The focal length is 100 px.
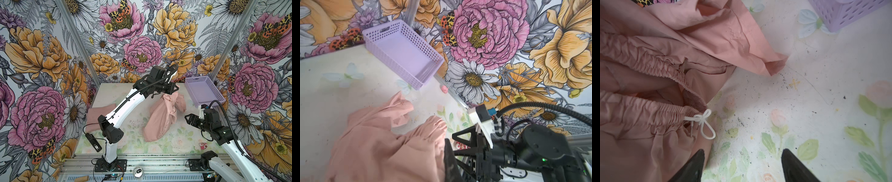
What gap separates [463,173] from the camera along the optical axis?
422 mm

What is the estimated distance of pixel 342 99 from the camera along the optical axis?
14.35 inches

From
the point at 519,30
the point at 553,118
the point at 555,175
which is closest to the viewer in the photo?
the point at 555,175

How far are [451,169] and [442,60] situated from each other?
23.68 inches

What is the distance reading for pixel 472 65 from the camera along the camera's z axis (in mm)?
577

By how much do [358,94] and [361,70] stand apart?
0.108 m

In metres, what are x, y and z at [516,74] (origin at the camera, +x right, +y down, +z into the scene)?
(0.353, -0.060, 0.485)

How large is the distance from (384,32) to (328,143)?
0.485 metres

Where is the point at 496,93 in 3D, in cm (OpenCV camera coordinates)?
(30.9, 3.3, 59.1)

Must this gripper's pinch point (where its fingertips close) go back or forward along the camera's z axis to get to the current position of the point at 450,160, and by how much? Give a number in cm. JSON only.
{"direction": "back", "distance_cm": 2.6}

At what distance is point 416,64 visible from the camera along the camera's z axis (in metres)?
0.605

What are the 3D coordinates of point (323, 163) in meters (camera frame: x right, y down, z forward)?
(-0.327, 0.196, 0.282)

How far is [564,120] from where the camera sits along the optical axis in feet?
1.587

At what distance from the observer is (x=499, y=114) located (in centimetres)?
24.2

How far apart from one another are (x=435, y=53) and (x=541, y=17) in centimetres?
47.6

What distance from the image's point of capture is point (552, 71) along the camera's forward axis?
0.416 metres

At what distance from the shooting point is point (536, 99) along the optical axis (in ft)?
1.626

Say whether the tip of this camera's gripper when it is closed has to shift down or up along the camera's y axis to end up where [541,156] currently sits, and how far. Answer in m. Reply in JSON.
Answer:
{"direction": "down", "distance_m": 0.058}

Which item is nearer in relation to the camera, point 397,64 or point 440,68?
point 397,64

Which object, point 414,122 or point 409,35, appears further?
point 409,35

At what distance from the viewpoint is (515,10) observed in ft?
1.249

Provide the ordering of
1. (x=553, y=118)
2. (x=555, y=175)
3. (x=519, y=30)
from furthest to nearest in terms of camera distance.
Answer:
(x=553, y=118), (x=519, y=30), (x=555, y=175)

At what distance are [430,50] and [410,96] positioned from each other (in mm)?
302

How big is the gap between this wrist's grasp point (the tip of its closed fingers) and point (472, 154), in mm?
177

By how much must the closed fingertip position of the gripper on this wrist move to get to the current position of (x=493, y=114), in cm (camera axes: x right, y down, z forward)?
(12.9, 1.2, 16.2)

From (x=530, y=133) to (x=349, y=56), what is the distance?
65.0 cm

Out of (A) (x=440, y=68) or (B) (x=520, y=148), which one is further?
(A) (x=440, y=68)
